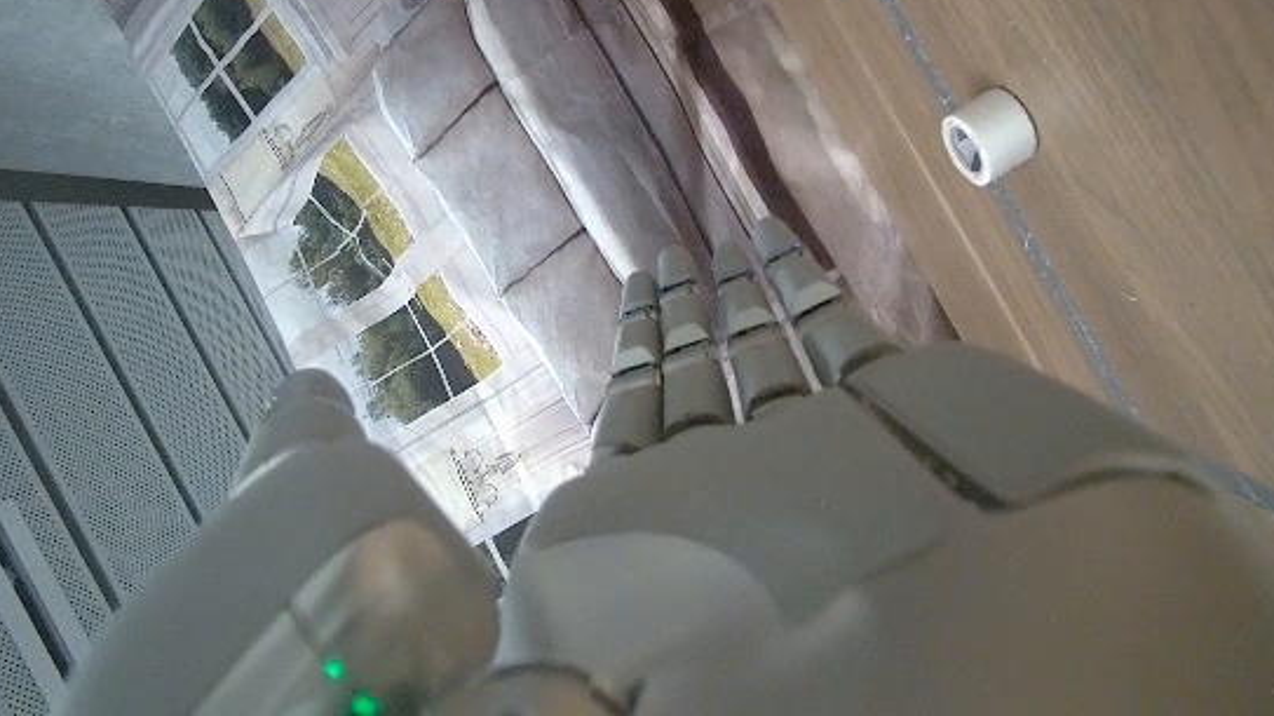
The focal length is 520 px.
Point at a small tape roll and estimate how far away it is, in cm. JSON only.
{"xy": [988, 130], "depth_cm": 26.4}
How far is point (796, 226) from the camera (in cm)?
62.4
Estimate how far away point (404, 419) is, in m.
0.76
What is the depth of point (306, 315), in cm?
78.0
